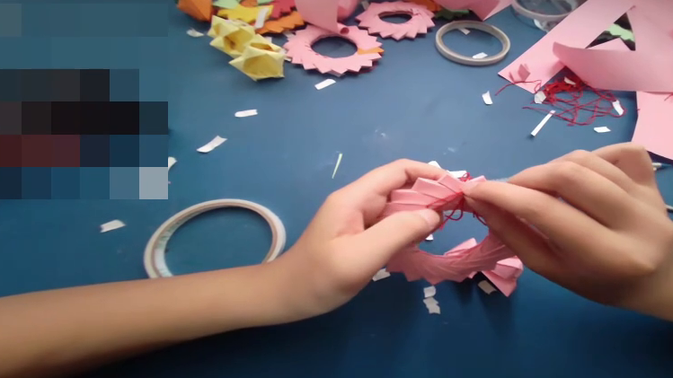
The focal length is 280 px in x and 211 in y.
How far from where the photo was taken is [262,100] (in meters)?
0.302

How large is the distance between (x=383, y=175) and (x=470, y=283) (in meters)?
0.144

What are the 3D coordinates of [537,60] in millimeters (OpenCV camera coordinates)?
(224, -196, 260)

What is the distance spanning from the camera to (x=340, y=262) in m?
0.124

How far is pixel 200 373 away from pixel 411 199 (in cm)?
21.3

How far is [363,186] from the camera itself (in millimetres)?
149

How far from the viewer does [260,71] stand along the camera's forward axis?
304 millimetres

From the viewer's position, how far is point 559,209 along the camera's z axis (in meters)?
0.090

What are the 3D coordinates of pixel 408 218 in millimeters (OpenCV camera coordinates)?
(33, 18, 128)

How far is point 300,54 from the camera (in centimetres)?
30.5

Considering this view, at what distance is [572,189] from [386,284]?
0.549ft

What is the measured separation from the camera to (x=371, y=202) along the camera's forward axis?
0.486 feet

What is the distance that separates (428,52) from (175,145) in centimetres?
28.3

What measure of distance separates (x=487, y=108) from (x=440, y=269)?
21.6cm

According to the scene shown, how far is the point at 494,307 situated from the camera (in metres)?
0.197

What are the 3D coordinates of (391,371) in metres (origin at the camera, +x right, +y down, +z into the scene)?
(0.039, 0.165, 0.201)

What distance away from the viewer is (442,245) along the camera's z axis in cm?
22.1
